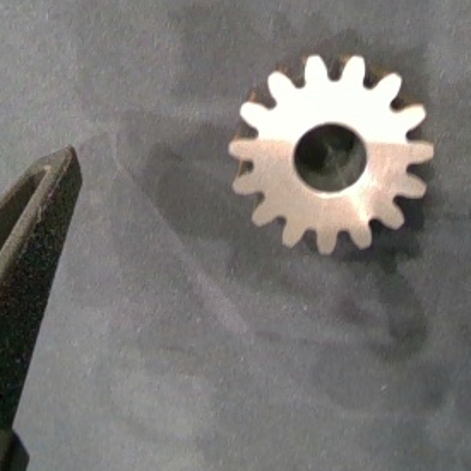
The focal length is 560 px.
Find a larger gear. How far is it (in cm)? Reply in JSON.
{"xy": [329, 153], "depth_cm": 13.3}
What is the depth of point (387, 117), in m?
0.119
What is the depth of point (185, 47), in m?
0.133
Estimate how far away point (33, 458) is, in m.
0.172
